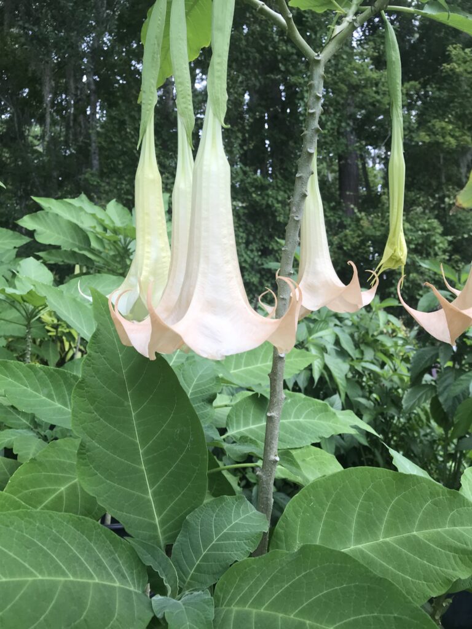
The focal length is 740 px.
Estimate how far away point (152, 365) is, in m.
0.636
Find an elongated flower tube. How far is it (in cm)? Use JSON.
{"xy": [396, 158], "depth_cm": 70.8}
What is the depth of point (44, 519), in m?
0.573
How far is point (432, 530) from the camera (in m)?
0.629
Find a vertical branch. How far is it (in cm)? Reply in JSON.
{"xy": [284, 290], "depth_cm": 63.3}
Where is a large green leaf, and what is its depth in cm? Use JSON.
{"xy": [136, 438], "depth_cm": 63.0}
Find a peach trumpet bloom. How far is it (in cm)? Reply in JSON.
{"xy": [208, 276], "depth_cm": 57.3}
